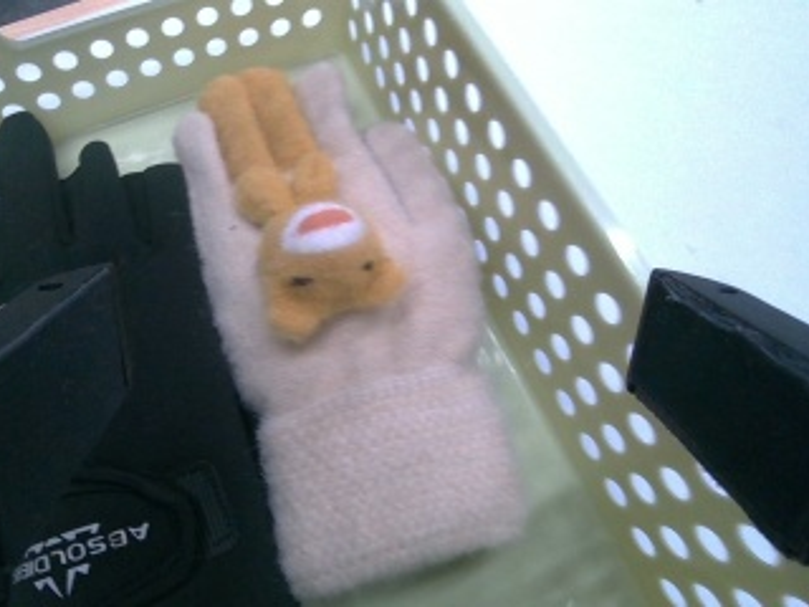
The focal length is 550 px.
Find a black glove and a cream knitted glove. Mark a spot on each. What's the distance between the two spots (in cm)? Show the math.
Black glove: pixel (155, 537), depth: about 14.9 cm
Cream knitted glove: pixel (390, 466), depth: about 15.1 cm
Offset across the image: about 6.7 cm
Depth offset = 15.1 - 14.9 = 0.2 cm
Straight-line distance = sqrt(offset across the image^2 + depth offset^2) = sqrt(6.7^2 + 0.2^2) = 6.7 cm
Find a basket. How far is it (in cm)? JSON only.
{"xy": [640, 537], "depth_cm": 16.1}
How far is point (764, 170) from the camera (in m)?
0.24
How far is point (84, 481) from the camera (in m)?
0.15
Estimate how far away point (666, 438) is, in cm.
13.6
